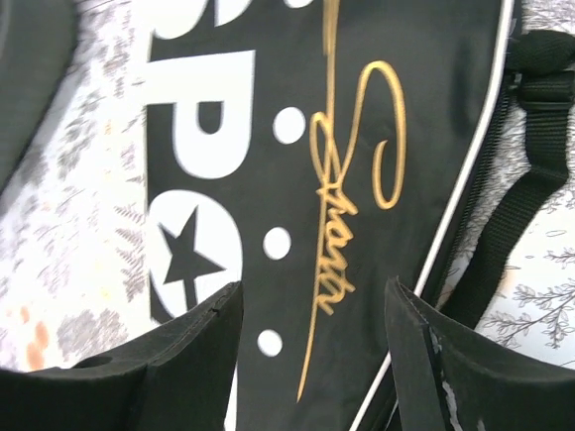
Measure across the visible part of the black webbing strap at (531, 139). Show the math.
Physical span ≈ 13.1 cm
Opposite edges: (490, 300), (559, 32)
Apparent span = √((559 - 490)² + (300 - 32)²) = 277 px
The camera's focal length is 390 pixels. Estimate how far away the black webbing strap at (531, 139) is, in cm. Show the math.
Depth = focal length × physical span / apparent span = 390 × 13.1 / 277 = 18.4 cm
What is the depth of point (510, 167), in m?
0.193
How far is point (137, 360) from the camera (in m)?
0.077
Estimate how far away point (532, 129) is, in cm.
18.6
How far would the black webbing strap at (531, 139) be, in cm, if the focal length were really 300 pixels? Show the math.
Depth = focal length × physical span / apparent span = 300 × 13.1 / 277 = 14.2 cm
